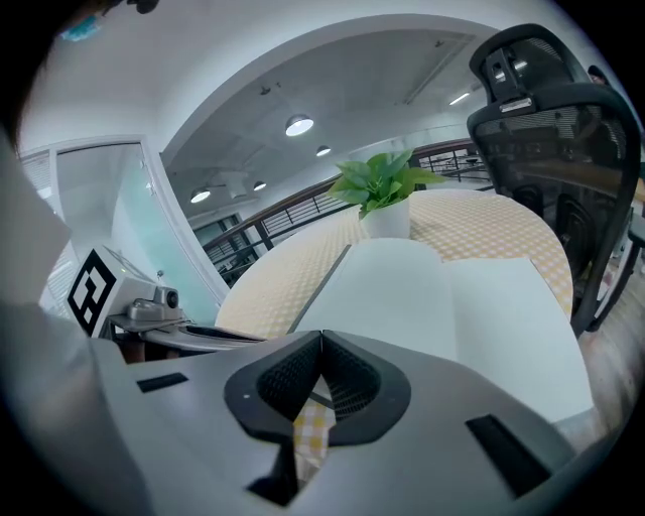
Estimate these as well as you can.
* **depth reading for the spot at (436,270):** 0.2 m
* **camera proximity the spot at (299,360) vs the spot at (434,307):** the spot at (299,360)
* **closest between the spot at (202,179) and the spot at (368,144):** the spot at (202,179)
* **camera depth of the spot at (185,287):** 1.4 m
